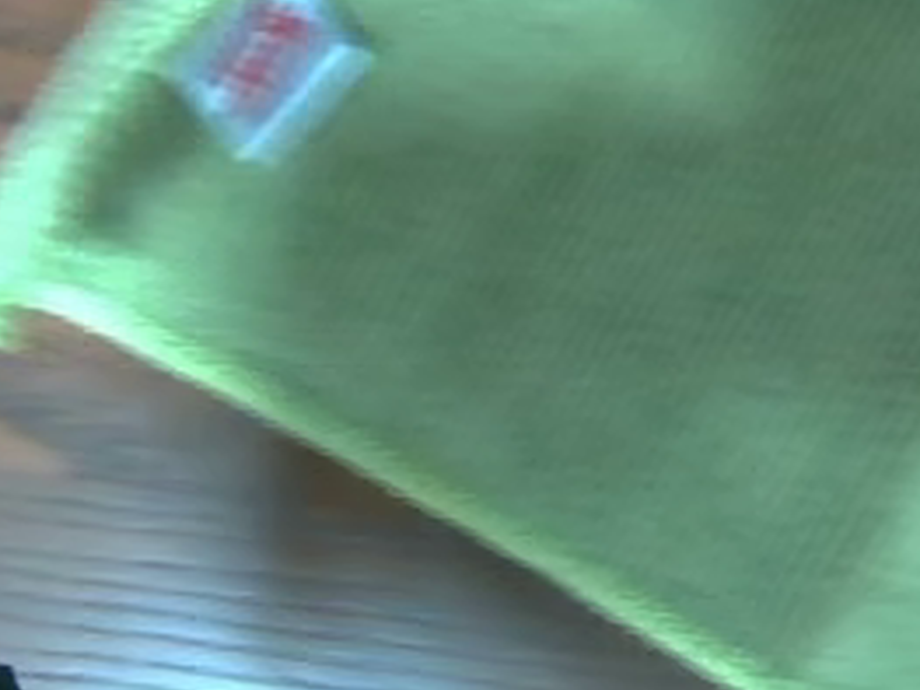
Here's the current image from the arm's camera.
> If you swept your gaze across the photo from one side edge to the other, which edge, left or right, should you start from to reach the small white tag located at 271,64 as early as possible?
left
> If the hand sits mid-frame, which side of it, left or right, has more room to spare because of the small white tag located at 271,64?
right
